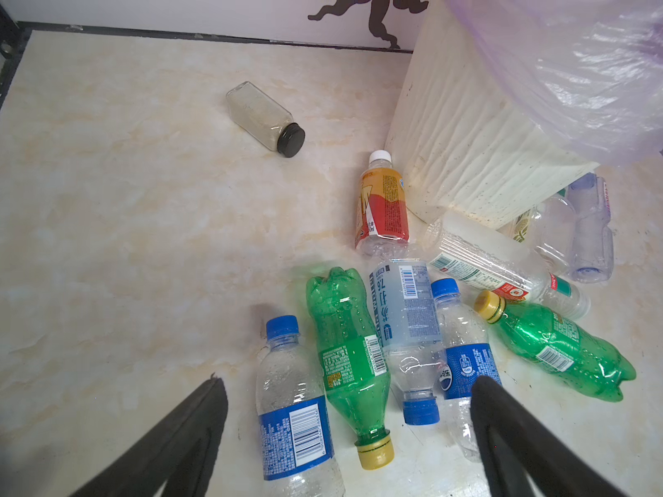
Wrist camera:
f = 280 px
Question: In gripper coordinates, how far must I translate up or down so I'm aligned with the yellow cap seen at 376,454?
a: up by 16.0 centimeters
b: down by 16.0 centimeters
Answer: b: down by 16.0 centimeters

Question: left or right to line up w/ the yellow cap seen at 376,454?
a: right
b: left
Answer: a: right

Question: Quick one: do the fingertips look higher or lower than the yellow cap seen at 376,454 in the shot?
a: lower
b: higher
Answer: b: higher

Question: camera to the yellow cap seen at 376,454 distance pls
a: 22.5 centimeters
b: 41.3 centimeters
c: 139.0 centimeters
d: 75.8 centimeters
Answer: a: 22.5 centimeters

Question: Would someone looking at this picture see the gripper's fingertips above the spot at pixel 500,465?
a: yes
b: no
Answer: a: yes

